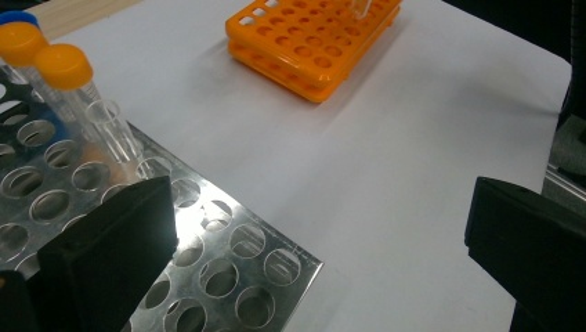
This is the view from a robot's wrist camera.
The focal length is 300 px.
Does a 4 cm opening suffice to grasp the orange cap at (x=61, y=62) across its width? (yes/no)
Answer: yes
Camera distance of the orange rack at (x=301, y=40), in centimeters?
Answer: approx. 30.0 cm
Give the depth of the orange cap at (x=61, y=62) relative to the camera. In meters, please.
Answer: approx. 0.138 m
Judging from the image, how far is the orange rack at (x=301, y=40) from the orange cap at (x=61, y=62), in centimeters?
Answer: approx. 21.4 cm
